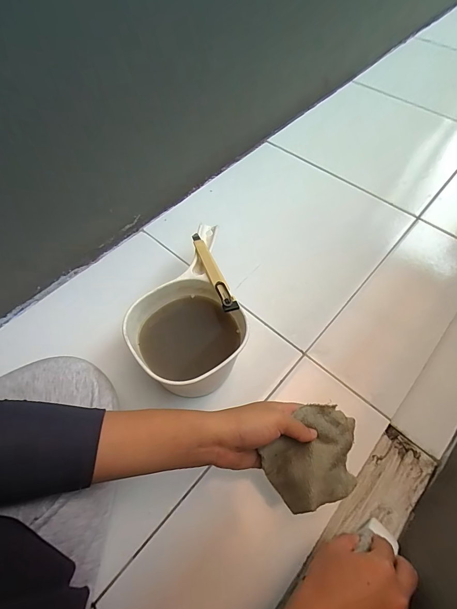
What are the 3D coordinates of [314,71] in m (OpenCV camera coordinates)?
(0.281, -0.761, 1.040)

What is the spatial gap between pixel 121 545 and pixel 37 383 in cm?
21.9

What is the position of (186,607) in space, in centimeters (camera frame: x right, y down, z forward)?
(-4.8, 34.6, 36.5)

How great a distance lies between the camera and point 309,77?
1060mm

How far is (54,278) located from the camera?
0.560m

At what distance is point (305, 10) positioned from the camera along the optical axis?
72.6 cm

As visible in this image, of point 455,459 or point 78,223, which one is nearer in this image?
point 455,459

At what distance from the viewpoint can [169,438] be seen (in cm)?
28.9

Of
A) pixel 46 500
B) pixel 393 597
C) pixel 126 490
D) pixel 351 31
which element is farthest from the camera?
pixel 351 31

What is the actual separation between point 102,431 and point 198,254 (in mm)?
268

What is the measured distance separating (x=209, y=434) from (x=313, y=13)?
981mm

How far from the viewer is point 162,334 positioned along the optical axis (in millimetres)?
498

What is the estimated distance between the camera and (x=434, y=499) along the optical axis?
0.394m

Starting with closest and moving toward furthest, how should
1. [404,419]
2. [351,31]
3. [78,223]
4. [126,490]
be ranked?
[126,490]
[404,419]
[78,223]
[351,31]

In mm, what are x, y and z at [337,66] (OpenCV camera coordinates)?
(371, -806, 1082)

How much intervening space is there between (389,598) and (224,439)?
18.3 centimetres

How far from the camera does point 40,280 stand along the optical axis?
54.0 cm

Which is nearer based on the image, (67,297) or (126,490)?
(126,490)

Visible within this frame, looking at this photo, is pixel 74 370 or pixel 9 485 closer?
pixel 9 485

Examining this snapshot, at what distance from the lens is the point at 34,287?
539 millimetres

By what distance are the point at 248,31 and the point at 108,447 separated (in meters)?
0.734

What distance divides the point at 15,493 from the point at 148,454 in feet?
0.368

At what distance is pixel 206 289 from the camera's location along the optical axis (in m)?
0.455
